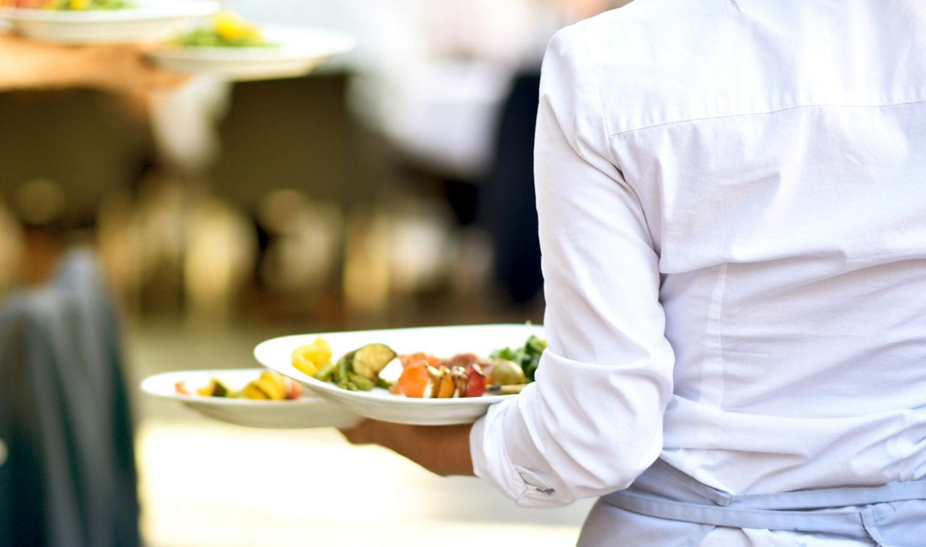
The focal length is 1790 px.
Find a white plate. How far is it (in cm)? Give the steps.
Position in the image: (401, 345)
Edge pixels: (262, 364), (542, 333)
Size in pixels = √((542 - 262)² + (364 - 333)²) = 282 px
Real size ≈ 26.0 cm
Distance = focal length · real size / size in pixels = 1790 · 26.0 / 282 = 165.0 cm
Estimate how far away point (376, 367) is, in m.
1.613
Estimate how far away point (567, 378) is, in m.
1.409
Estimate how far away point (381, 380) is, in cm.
160.1
